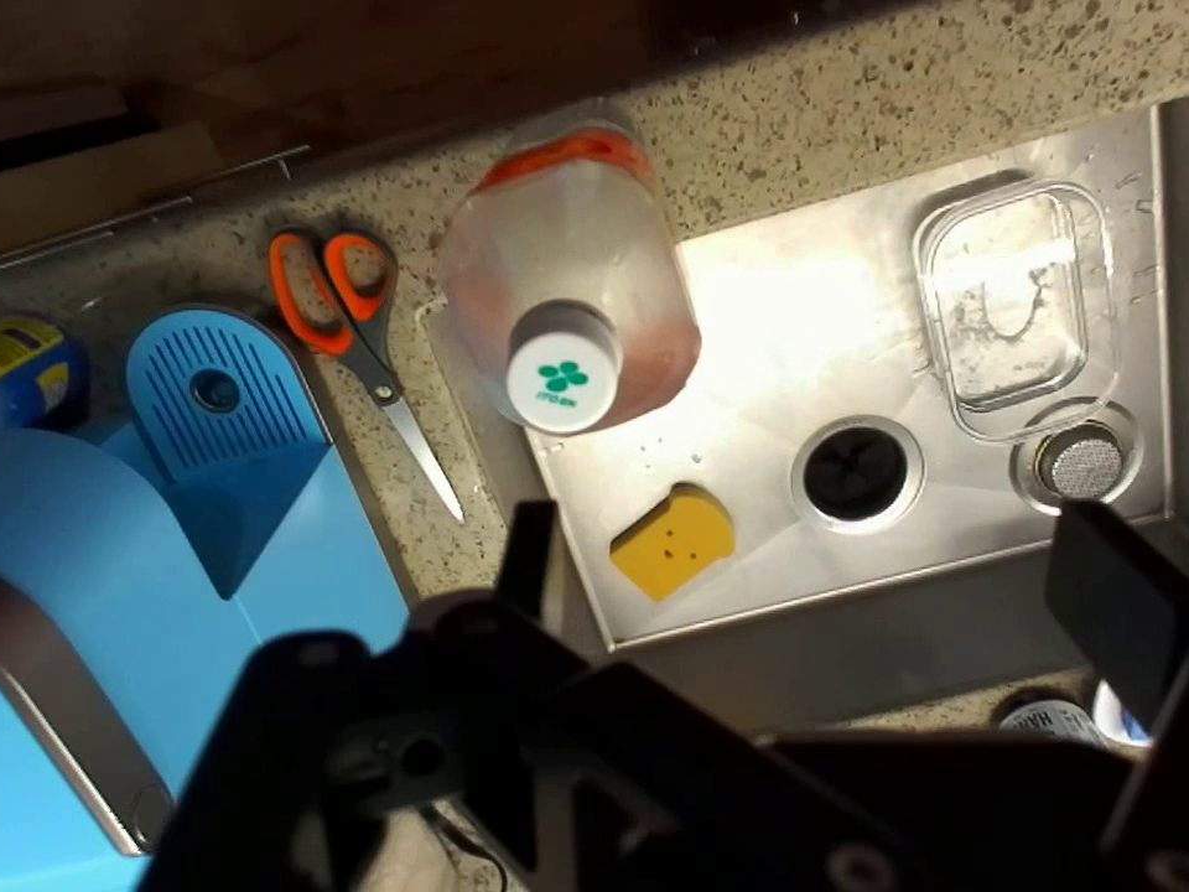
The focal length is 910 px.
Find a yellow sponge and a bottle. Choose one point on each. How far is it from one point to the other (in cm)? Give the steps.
Yellow sponge: pixel (678, 540), depth ≈ 77.5 cm
Bottle: pixel (562, 280), depth ≈ 26.1 cm
Difference across the image ≈ 13.8 cm
Depth difference = 77.5 − 26.1 = 51.4 cm
Distance = √(difference across the image² + depth difference²) = √(13.8² + 51.4²) = 53.2 cm
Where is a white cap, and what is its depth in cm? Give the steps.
Pixel: (562, 376)
Opposite edges: (551, 433), (576, 305)
Size in the image = √((576 − 551)² + (433 − 305)²) = 130 px
Real size ≈ 3.5 cm
Distance = focal length × real size ÷ size in the image = 910 × 3.5 ÷ 130 = 24.5 cm
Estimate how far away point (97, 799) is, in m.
0.294
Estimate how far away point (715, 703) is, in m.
0.753
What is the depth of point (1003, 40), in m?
0.489
